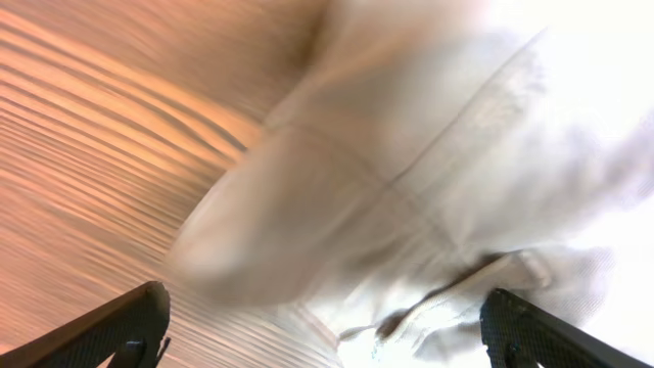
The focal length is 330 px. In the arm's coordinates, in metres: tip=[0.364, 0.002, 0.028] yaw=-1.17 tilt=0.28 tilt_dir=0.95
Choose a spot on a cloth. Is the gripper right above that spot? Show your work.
Cloth: pixel (455, 147)
Spot straight below the gripper: (339, 253)
Gap right in the image ≈ 0.039 m
Gap up in the image ≈ 0.042 m
Image right, in the arm's axes = (cos(yaw), sin(yaw)) = (cos(-1.17), sin(-1.17)) = (0.390, -0.921)
Image up, in the arm's axes = (-sin(yaw), cos(yaw)) = (0.921, 0.390)
Move = gap right × image right + gap up × image up = 0.039 × (0.390, -0.921) + 0.042 × (0.921, 0.390) = (0.054, -0.020) m
Target = tip + move = (0.364, 0.002) + (0.054, -0.020) = (0.418, -0.018) m
Length of the move = √(0.054² + (-0.020)²) = 0.058 m
Lined up (within 0.02 m)? 0.058 ≥ 0.02, so no
